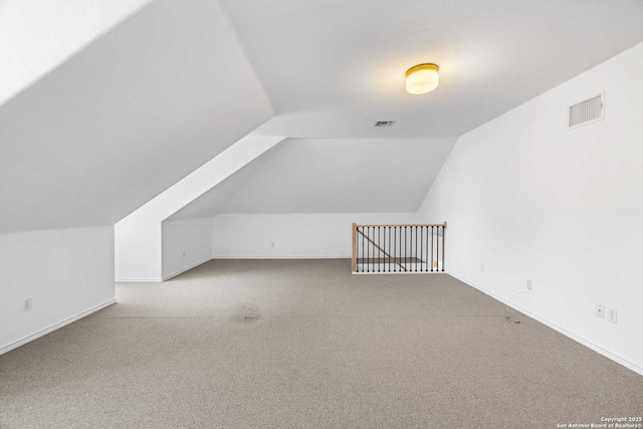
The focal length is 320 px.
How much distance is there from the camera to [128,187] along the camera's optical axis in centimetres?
354

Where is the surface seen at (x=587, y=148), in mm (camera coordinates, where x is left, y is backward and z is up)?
(-2407, -2883, 601)

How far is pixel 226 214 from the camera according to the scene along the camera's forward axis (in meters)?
7.80

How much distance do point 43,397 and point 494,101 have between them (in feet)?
16.0

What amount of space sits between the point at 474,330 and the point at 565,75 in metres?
2.59

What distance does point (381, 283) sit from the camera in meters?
5.21

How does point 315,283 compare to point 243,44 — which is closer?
point 243,44

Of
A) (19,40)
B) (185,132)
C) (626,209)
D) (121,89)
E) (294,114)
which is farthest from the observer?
(294,114)

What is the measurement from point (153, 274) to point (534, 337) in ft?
17.7

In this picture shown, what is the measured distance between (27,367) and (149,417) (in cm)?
140

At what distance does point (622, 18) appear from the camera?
6.91 ft

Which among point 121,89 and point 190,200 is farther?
point 190,200

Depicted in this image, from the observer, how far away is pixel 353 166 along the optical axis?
6273 millimetres

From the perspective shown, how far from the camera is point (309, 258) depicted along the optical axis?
7750mm

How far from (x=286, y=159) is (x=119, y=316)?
12.0 ft

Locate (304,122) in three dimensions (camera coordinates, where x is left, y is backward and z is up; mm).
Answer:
(230, -4418, 1283)

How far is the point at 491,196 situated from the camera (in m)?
4.42

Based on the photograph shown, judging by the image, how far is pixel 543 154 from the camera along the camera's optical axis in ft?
11.2

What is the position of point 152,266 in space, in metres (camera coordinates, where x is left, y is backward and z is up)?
(2.85, -5.36, -0.88)

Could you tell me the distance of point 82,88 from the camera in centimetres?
191

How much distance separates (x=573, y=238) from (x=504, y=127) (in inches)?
68.5

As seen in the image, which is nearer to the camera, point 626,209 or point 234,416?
point 234,416

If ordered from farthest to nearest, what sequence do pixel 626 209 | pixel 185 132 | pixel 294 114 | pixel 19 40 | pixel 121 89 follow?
pixel 294 114
pixel 185 132
pixel 626 209
pixel 121 89
pixel 19 40
